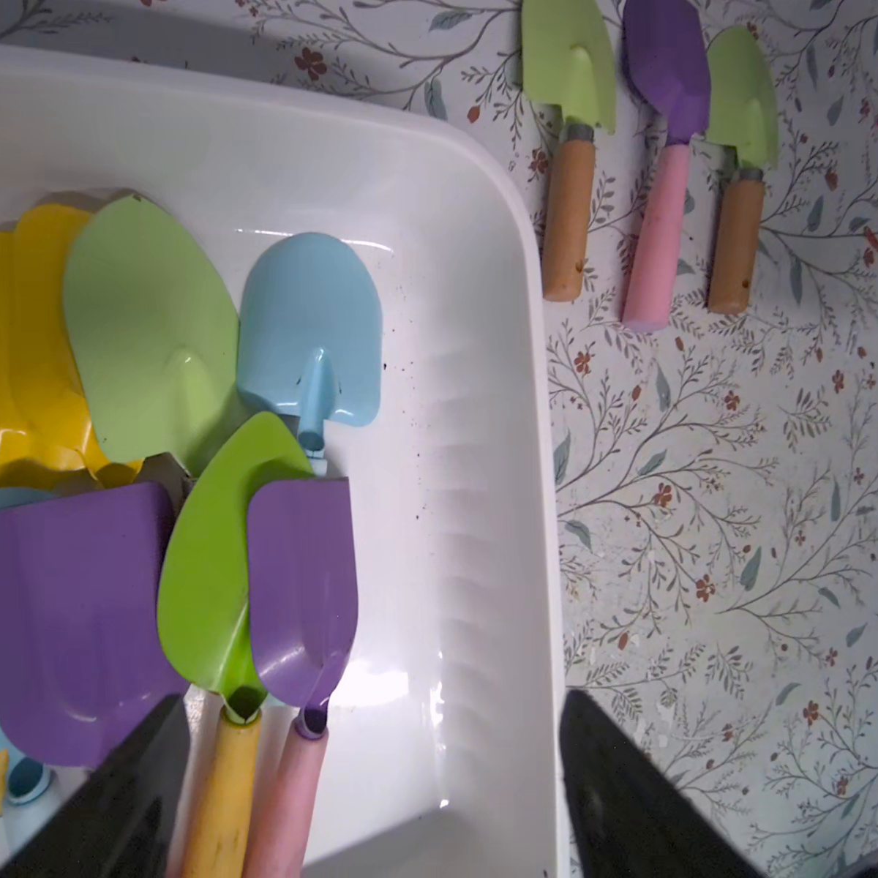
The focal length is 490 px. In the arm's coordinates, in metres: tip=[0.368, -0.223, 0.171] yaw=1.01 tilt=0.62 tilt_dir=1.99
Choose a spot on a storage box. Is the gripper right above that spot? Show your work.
Storage box: at (506, 227)
Where the gripper would land: (275, 587)
Error right in the picture ≈ 0.089 m
Error up in the picture ≈ 0.135 m
Picture right, in the arm's axes = (cos(yaw), sin(yaw)) = (cos(1.01), sin(1.01)) = (0.532, 0.847)
Picture up, in the arm's axes = (-sin(yaw), cos(yaw)) = (-0.847, 0.532)
Move = error right · picture right + error up · picture up = 0.089 · (0.532, 0.847) + 0.135 · (-0.847, 0.532) = (-0.067, 0.147) m
Goal = tip + move = (0.368, -0.223) + (-0.067, 0.147) = (0.301, -0.076) m
Distance to move = √((-0.067)² + 0.147²) = 0.162 m
Lined up (within 0.02 m)? 0.162 ≥ 0.02, so no
